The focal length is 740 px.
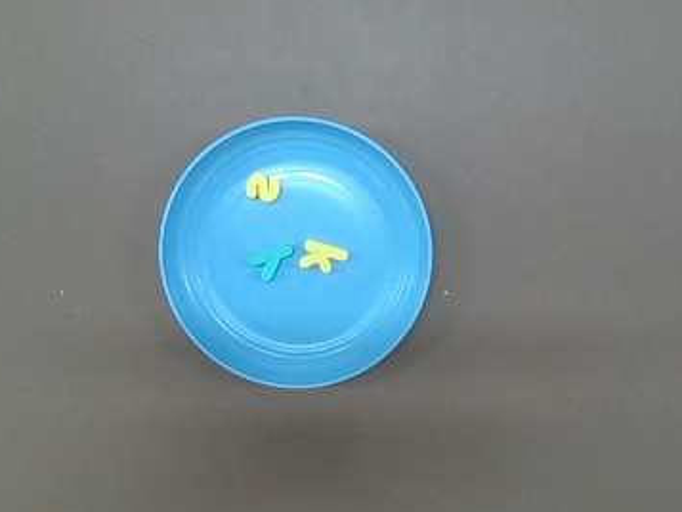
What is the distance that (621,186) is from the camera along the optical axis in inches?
21.49

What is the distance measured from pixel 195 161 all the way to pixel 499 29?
0.783ft

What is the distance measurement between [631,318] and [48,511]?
1.577 feet

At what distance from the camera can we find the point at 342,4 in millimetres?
539

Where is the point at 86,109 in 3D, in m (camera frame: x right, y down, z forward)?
(-0.189, -0.109, 0.552)

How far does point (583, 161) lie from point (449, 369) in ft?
0.605

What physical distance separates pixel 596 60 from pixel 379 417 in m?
0.311

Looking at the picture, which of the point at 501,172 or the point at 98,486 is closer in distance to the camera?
the point at 501,172

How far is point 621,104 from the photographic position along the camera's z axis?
21.25 inches

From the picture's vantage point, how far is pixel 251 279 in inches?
21.84

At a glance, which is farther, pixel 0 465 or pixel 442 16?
pixel 0 465

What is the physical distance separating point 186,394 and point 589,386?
31.0 cm

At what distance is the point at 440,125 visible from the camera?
546 mm

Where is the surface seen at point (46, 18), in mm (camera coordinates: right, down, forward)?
(-216, -175, 546)

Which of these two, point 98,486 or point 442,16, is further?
point 98,486

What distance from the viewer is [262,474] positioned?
0.578 metres

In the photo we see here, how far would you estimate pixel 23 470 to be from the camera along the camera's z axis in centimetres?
58.4

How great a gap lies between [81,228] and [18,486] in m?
0.215

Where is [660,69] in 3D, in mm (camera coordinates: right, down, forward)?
(232, -135, 536)

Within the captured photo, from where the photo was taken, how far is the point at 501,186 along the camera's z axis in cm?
54.9

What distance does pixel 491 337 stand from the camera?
0.561 m
